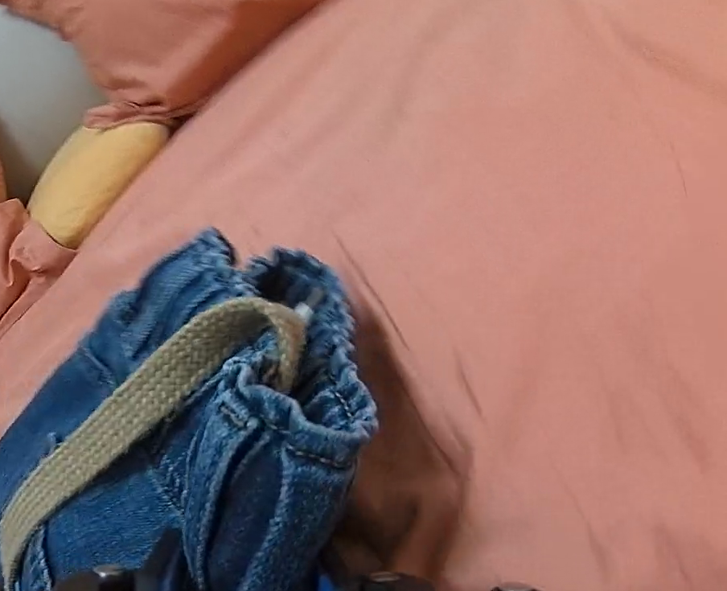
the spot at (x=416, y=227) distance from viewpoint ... 291 mm
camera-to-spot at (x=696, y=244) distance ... 191 mm
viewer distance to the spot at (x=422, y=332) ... 244 mm
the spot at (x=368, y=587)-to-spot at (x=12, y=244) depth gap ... 587 mm
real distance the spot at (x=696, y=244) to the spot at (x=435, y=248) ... 119 mm
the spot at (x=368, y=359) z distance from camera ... 252 mm
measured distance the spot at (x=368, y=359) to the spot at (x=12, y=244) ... 629 mm
